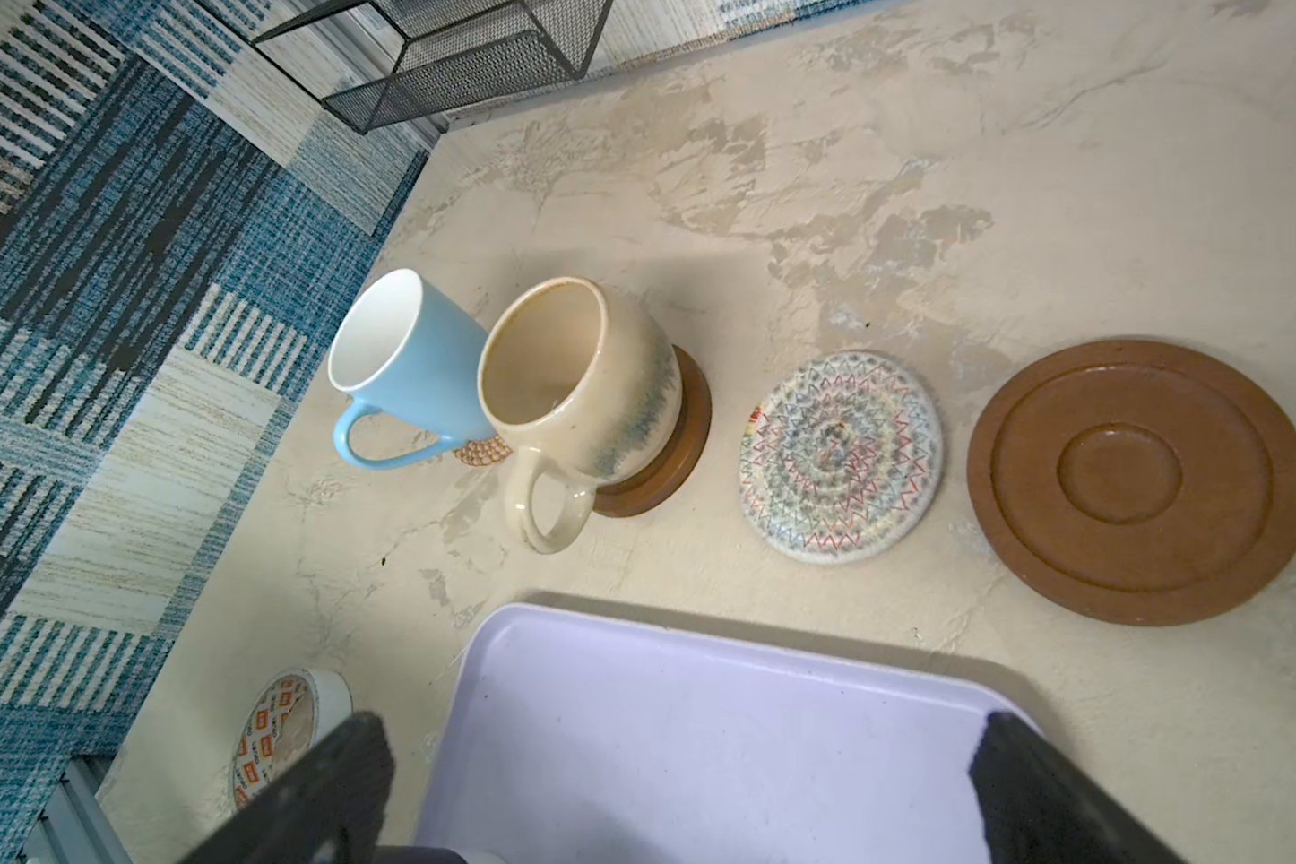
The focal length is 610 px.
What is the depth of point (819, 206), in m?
0.391
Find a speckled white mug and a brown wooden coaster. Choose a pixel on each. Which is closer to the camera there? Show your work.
Speckled white mug: pixel (593, 378), depth ≈ 29.0 cm
Brown wooden coaster: pixel (1136, 460), depth ≈ 24.2 cm
Comparison: 24.2 < 29.0
Closer: brown wooden coaster
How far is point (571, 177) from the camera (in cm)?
55.7
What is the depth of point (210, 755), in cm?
47.4
